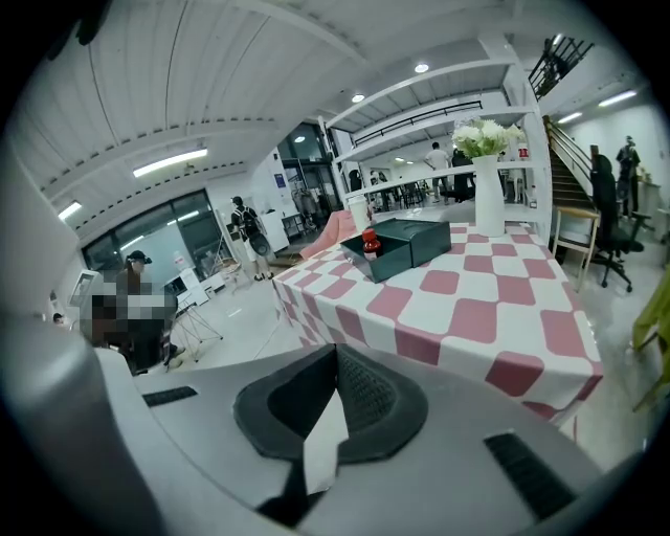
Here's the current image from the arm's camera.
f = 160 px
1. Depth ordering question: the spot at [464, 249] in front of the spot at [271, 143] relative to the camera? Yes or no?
Yes
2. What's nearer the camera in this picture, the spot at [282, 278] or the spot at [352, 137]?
The spot at [282, 278]
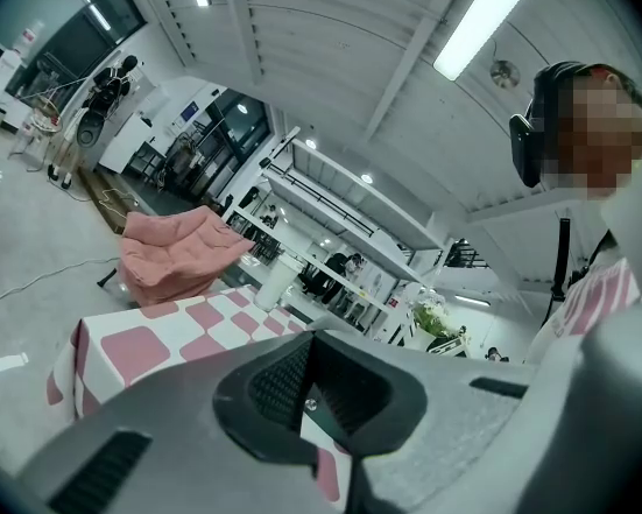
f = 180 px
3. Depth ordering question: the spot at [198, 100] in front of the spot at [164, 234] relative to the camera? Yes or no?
No
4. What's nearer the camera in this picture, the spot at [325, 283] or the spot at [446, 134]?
The spot at [446, 134]
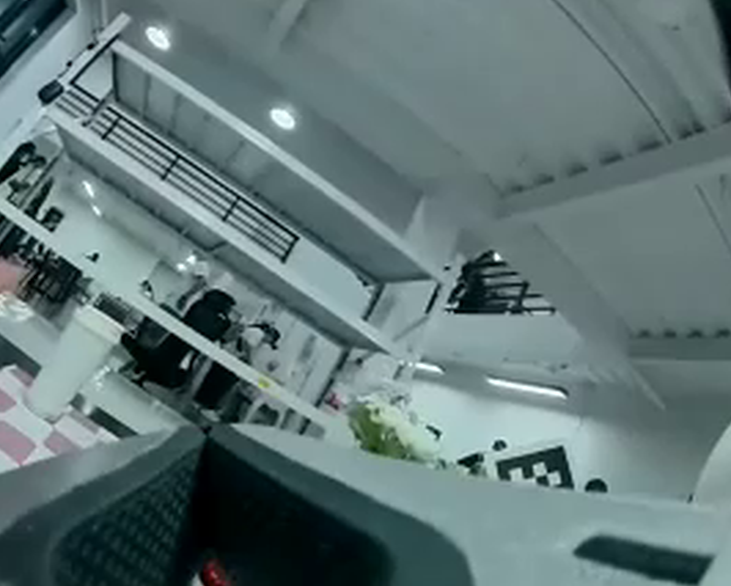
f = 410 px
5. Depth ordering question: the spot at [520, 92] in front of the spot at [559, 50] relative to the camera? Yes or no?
No
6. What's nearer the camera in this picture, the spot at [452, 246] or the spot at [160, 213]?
The spot at [160, 213]
